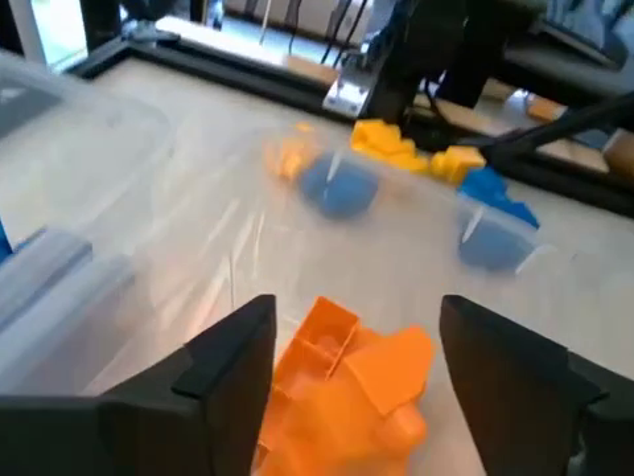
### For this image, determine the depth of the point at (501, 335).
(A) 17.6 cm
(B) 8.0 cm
B

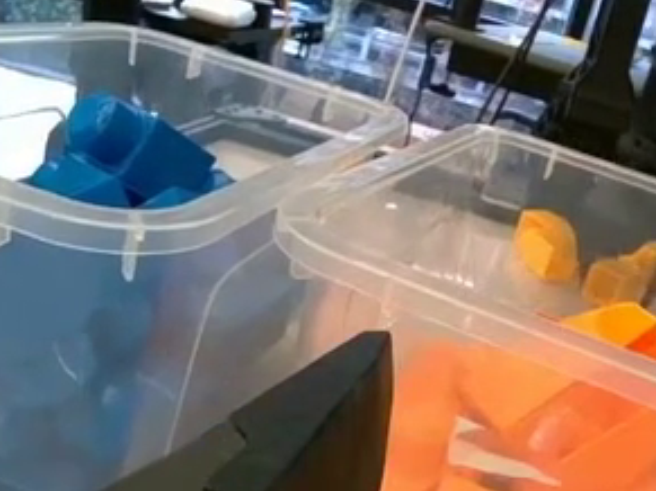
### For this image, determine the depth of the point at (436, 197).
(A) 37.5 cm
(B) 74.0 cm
A

